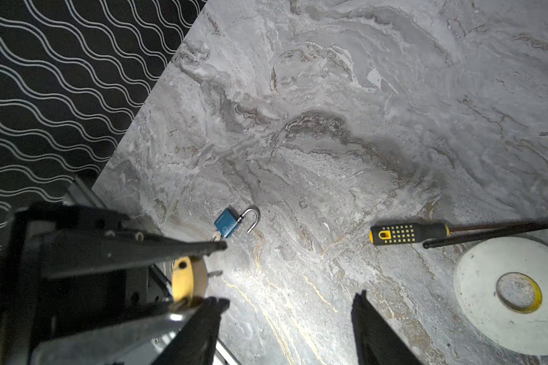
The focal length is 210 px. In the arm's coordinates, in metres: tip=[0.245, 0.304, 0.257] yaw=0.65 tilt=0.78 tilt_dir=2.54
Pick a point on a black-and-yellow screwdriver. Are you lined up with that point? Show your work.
Black-and-yellow screwdriver: pixel (407, 233)
Going straight down, the gripper lands at: (332, 265)
Error right in the image ~ 0.101 m
Error up in the image ~ 0.041 m
Image right, in the arm's axes = (cos(yaw), sin(yaw)) = (cos(0.65), sin(0.65)) = (0.796, 0.605)
Image up, in the arm's axes = (-sin(yaw), cos(yaw)) = (-0.605, 0.796)
Move = error right * image right + error up * image up = 0.101 * (0.796, 0.605) + 0.041 * (-0.605, 0.796) = (0.056, 0.094) m
Target = tip + move = (0.245, 0.304) + (0.056, 0.094) = (0.301, 0.398) m
Distance to move = sqrt(0.056**2 + 0.094**2) = 0.109 m
Lined up (within 0.02 m)? 0.109 >= 0.02, so no
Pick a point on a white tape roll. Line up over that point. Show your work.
White tape roll: pixel (487, 316)
Going straight down, the gripper lands at: (332, 265)
Error right in the image ~ 0.178 m
Error up in the image ~ -0.049 m
Image right, in the arm's axes = (cos(yaw), sin(yaw)) = (cos(0.65), sin(0.65)) = (0.796, 0.605)
Image up, in the arm's axes = (-sin(yaw), cos(yaw)) = (-0.605, 0.796)
Move = error right * image right + error up * image up = 0.178 * (0.796, 0.605) + (-0.049) * (-0.605, 0.796) = (0.171, 0.069) m
Target = tip + move = (0.245, 0.304) + (0.171, 0.069) = (0.416, 0.373) m
Distance to move = sqrt(0.171**2 + 0.069**2) = 0.184 m
Already lined up (within 0.02 m)? 0.184 >= 0.02, so no
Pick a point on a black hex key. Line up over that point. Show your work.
Black hex key: pixel (521, 229)
Going straight down, the gripper lands at: (332, 265)
Error right in the image ~ 0.231 m
Error up in the image ~ 0.044 m
Image right, in the arm's axes = (cos(yaw), sin(yaw)) = (cos(0.65), sin(0.65)) = (0.796, 0.605)
Image up, in the arm's axes = (-sin(yaw), cos(yaw)) = (-0.605, 0.796)
Move = error right * image right + error up * image up = 0.231 * (0.796, 0.605) + 0.044 * (-0.605, 0.796) = (0.157, 0.175) m
Target = tip + move = (0.245, 0.304) + (0.157, 0.175) = (0.402, 0.479) m
Distance to move = sqrt(0.157**2 + 0.175**2) = 0.235 m
Already lined up (within 0.02 m)? 0.235 >= 0.02, so no
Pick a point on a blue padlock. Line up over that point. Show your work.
Blue padlock: pixel (226, 224)
Going straight down, the gripper lands at: (332, 265)
Error right in the image ~ -0.175 m
Error up in the image ~ 0.062 m
Image right, in the arm's axes = (cos(yaw), sin(yaw)) = (cos(0.65), sin(0.65)) = (0.796, 0.605)
Image up, in the arm's axes = (-sin(yaw), cos(yaw)) = (-0.605, 0.796)
Move = error right * image right + error up * image up = -0.175 * (0.796, 0.605) + 0.062 * (-0.605, 0.796) = (-0.177, -0.057) m
Target = tip + move = (0.245, 0.304) + (-0.177, -0.057) = (0.068, 0.247) m
Distance to move = sqrt((-0.177)**2 + (-0.057)**2) = 0.186 m
Already lined up (within 0.02 m)? 0.186 >= 0.02, so no
